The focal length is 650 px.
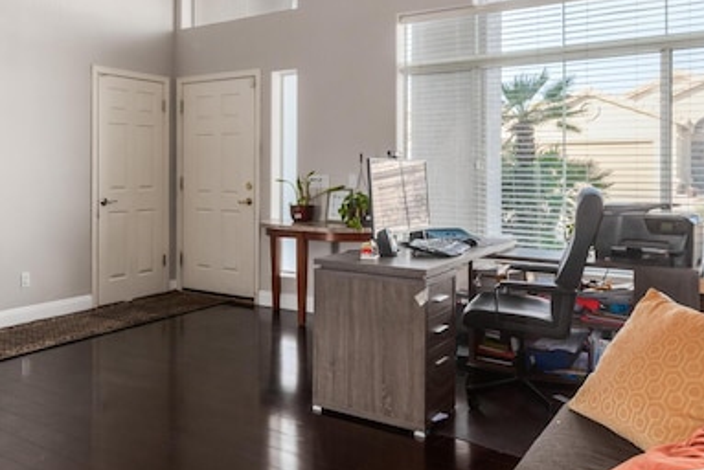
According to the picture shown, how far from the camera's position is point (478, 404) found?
3.50 metres

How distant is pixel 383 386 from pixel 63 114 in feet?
11.7

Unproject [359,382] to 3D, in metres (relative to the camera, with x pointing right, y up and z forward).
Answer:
(0.03, -0.70, 3.19)

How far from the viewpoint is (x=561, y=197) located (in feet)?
14.5

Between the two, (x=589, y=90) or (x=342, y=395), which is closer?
(x=342, y=395)

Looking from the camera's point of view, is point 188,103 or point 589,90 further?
point 188,103

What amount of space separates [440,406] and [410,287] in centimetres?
62

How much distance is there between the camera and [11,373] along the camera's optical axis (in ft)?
12.4

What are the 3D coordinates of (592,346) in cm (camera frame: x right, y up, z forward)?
(134, -61, 383)

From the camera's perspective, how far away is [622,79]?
4.16m

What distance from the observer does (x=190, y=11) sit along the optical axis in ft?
19.6

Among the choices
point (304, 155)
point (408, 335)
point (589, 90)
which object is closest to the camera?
point (408, 335)

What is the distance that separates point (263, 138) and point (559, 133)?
2461mm

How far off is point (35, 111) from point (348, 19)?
8.38 ft

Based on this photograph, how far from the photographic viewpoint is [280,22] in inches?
210

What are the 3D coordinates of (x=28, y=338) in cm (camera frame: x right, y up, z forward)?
(-225, -72, 446)

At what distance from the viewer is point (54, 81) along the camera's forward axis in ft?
16.3

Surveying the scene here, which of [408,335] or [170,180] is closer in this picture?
[408,335]

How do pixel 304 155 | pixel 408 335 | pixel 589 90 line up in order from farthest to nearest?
pixel 304 155
pixel 589 90
pixel 408 335

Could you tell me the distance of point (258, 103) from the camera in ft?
18.1

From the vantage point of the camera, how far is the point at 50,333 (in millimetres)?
4626

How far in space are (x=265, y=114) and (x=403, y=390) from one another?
316cm

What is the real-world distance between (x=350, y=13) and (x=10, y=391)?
3515 mm
